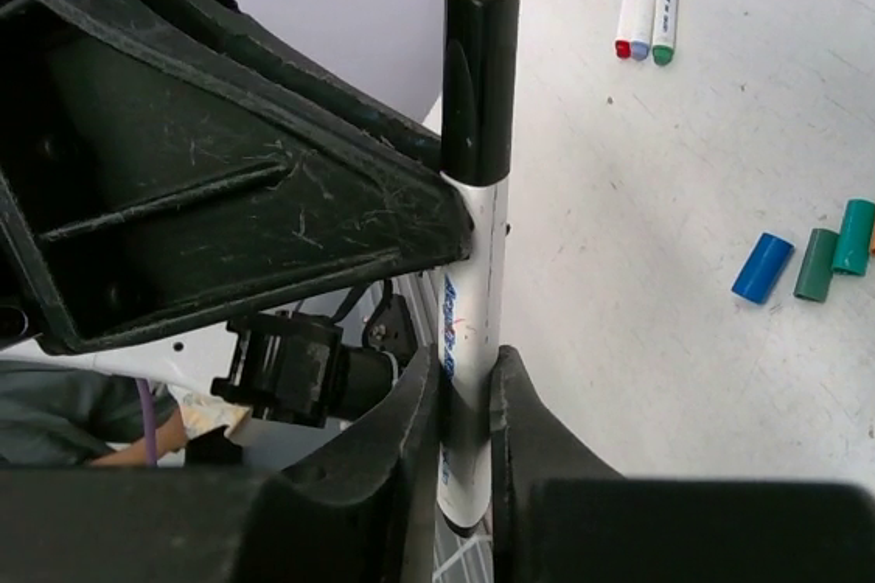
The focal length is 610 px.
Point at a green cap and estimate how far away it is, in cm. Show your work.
Pixel: (816, 268)
Edges: (809, 299), (826, 229)
Span in the image = √((826 - 809)² + (299 - 229)²) = 72 px
Real span ≈ 3.1 cm
Depth = focal length × real span / span in the image = 610 × 3.1 / 72 = 26.3 cm
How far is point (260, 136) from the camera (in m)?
0.11
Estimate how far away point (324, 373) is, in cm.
45.4
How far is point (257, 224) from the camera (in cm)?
11.1
